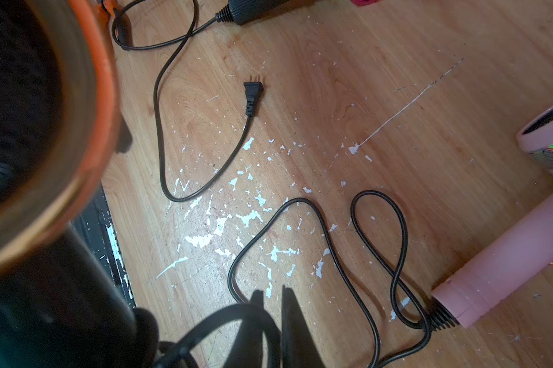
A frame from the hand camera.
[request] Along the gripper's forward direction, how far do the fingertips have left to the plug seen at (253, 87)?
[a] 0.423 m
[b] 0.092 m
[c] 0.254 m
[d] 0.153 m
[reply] [c] 0.254 m
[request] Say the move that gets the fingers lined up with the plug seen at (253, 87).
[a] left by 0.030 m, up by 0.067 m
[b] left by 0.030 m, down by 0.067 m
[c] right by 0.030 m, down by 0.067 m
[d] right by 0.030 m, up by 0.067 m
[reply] [a] left by 0.030 m, up by 0.067 m
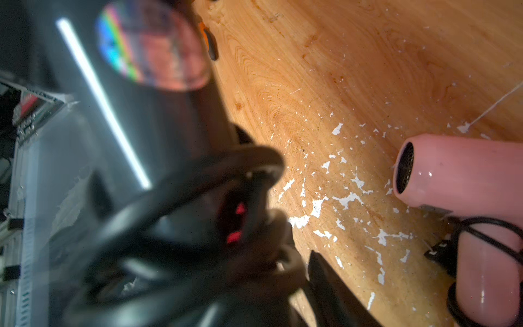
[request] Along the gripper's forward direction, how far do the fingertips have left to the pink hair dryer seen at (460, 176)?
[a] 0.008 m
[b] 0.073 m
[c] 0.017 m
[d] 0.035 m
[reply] [b] 0.073 m
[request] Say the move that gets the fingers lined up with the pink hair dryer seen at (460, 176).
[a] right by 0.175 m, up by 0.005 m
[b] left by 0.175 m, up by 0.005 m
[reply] [a] right by 0.175 m, up by 0.005 m
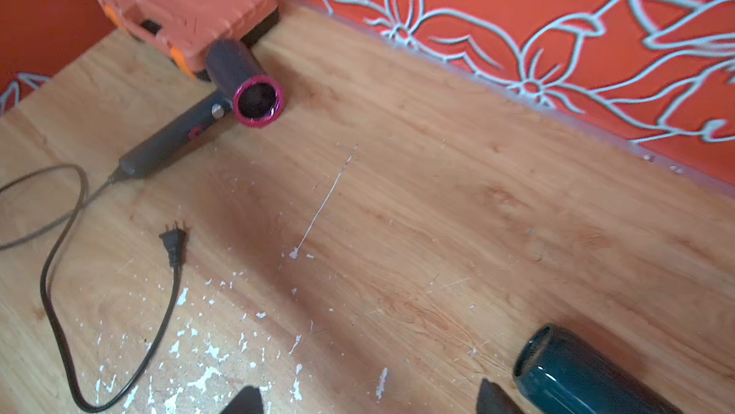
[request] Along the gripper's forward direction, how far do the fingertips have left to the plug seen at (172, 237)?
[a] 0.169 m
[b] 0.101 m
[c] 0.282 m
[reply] [c] 0.282 m
